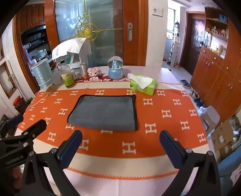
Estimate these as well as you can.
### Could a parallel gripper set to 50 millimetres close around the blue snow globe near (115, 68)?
no

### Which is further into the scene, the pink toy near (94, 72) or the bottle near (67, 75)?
pink toy

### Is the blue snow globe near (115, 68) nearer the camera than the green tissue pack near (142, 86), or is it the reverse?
green tissue pack

